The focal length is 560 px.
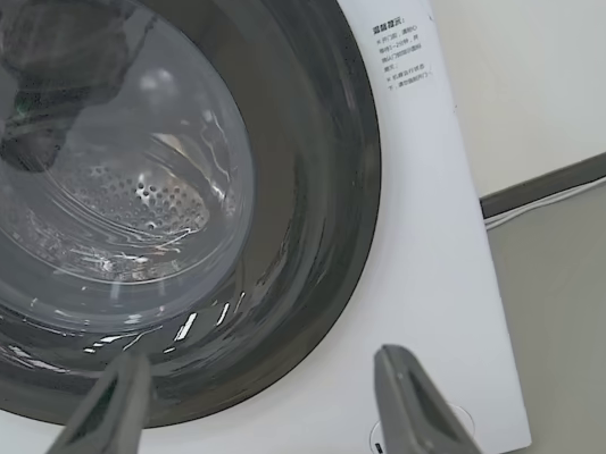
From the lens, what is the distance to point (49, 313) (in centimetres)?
54.1

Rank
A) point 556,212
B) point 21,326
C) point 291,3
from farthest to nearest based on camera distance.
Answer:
point 556,212 > point 21,326 > point 291,3

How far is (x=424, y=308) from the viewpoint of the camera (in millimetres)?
542

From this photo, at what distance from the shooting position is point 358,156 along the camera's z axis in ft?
1.459

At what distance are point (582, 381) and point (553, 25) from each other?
1.826ft

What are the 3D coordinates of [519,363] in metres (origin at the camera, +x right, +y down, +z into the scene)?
(0.285, 0.183, 0.760)

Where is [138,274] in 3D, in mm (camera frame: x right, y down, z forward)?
(-165, 48, 548)

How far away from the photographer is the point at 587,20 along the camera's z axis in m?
0.931

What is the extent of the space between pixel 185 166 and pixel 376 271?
19.8 cm

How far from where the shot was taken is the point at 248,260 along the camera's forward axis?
1.667 ft

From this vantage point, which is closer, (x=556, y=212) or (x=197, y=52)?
(x=197, y=52)

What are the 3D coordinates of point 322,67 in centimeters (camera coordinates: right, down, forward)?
(1.3, -11.2, 41.0)

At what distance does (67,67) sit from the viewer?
0.458 m

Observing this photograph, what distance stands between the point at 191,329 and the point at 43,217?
0.180m

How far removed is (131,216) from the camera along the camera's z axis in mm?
529

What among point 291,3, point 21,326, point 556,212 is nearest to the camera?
point 291,3

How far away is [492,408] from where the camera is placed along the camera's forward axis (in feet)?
1.993

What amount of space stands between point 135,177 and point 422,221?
260mm

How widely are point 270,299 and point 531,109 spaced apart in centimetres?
69.4

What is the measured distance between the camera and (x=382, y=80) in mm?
442

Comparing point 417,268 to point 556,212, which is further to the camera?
point 556,212

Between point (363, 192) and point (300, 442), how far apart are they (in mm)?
320
